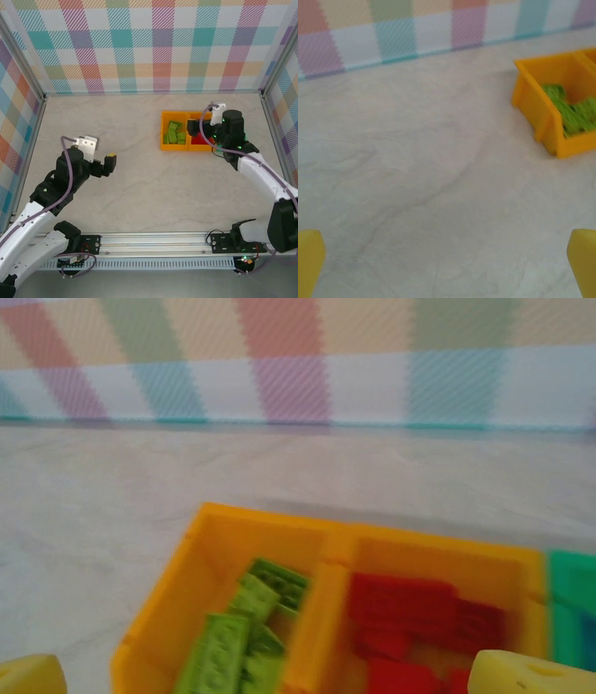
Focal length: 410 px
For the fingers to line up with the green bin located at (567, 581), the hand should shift 173 mm to the right.
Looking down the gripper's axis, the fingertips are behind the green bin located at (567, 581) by 123 mm.
